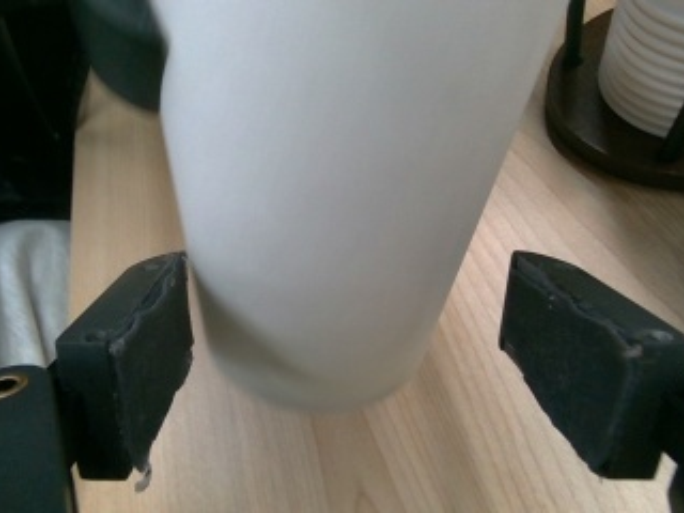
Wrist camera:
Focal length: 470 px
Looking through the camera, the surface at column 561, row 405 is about 0.084m away.
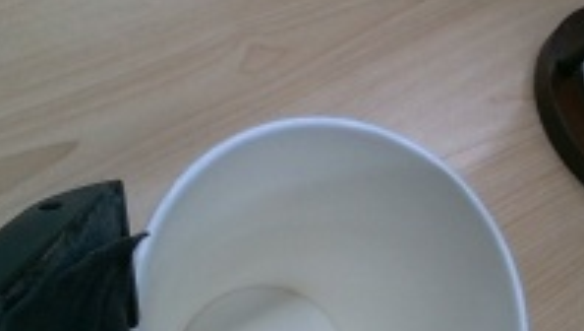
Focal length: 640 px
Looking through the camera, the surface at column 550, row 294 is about 0.225m away.
